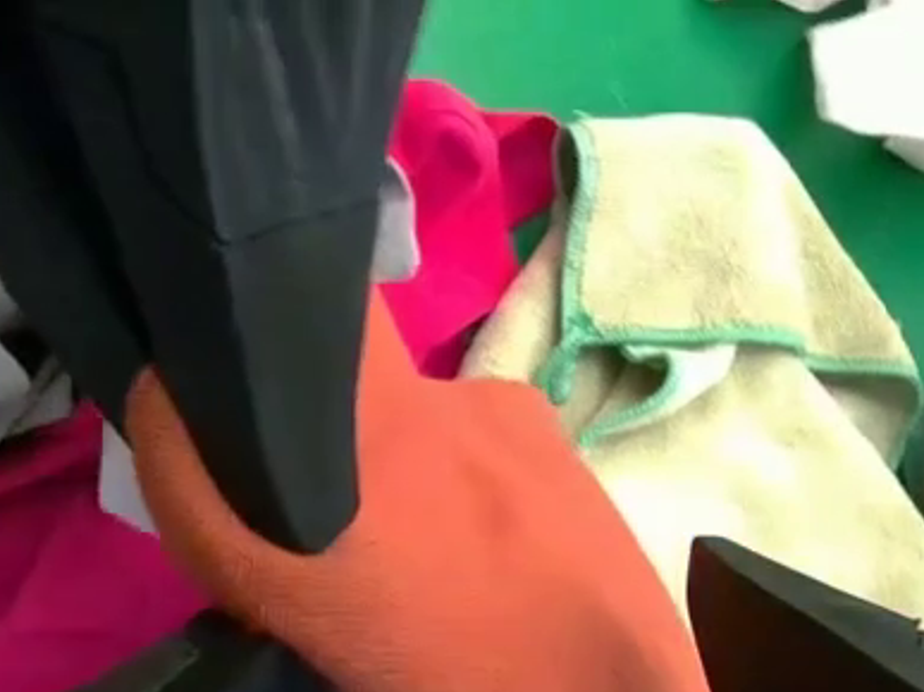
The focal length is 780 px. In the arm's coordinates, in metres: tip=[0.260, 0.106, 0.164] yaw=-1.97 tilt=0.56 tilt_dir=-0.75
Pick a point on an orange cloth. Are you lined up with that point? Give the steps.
Orange cloth: pixel (495, 592)
Spot straight below the gripper: (527, 562)
Gap right in the image ≈ -0.010 m
Gap up in the image ≈ -0.003 m
Image right, in the arm's axes = (cos(yaw), sin(yaw)) = (cos(-1.97), sin(-1.97)) = (-0.389, -0.921)
Image up, in the arm's axes = (-sin(yaw), cos(yaw)) = (0.921, -0.389)
Move = gap right * image right + gap up * image up = -0.010 * (-0.389, -0.921) + (-0.003) * (0.921, -0.389) = (0.001, 0.010) m
Goal = tip + move = (0.260, 0.106) + (0.001, 0.010) = (0.261, 0.116) m
Distance to move = sqrt(0.001^2 + 0.010^2) = 0.010 m
Lined up (within 0.02 m)? 0.010 < 0.02, so yes
